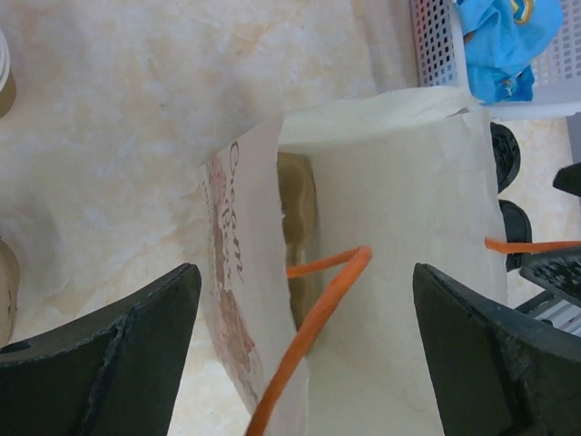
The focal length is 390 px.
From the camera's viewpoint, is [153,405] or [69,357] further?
[153,405]

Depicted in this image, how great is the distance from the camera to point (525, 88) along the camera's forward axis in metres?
0.56

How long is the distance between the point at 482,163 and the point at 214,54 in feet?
1.00

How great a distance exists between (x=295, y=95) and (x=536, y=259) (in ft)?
1.13

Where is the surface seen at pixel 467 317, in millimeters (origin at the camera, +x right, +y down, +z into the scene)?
(43, 24, 92)

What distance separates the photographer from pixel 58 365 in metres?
0.07

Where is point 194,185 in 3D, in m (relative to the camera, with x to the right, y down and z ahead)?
(-0.098, -0.033, 0.406)

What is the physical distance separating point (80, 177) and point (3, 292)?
12.2 cm

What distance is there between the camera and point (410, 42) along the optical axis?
516 mm

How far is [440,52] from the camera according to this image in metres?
0.46

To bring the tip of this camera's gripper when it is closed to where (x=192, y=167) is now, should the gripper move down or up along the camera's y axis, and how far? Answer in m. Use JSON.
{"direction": "up", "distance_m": 0.071}

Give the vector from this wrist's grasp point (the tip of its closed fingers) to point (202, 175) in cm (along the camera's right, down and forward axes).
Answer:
(-9.6, -6.3, 26.0)

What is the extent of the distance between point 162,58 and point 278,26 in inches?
5.34

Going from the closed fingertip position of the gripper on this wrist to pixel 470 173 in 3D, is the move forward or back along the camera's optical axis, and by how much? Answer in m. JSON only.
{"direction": "forward", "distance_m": 0.075}

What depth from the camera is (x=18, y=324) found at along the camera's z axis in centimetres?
34.8

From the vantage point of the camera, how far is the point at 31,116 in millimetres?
349

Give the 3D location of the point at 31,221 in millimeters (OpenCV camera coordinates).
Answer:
(-228, 3, 351)

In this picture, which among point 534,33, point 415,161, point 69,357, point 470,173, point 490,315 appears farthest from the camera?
point 534,33

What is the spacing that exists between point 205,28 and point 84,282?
0.28m

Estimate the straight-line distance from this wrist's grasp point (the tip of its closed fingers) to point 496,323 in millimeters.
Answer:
76

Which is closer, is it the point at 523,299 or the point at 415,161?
the point at 415,161

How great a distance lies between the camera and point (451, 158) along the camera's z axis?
0.755 ft

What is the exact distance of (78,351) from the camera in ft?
0.23

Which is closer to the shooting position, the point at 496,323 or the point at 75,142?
the point at 496,323

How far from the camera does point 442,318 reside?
0.360ft

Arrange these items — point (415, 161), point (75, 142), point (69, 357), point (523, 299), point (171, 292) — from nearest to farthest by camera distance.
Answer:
point (69, 357) < point (171, 292) < point (415, 161) < point (75, 142) < point (523, 299)

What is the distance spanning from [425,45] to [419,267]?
1.445ft
